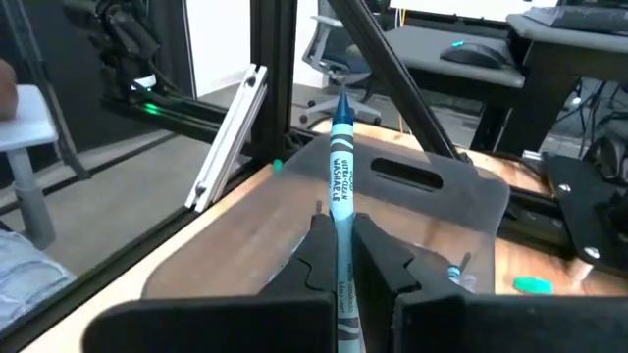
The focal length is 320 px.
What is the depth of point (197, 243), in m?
0.141
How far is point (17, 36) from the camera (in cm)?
142.1
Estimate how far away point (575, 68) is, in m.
0.550
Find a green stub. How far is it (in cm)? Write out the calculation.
Location: (528, 284)
Edges: (513, 285), (552, 285)
Apparent size = 552 - 513 = 39 px
Real size: about 2.8 cm
Depth = focal length * real size / apparent size = 320 * 2.8 / 39 = 23.0 cm
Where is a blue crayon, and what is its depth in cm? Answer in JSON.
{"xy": [340, 155], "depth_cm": 11.0}
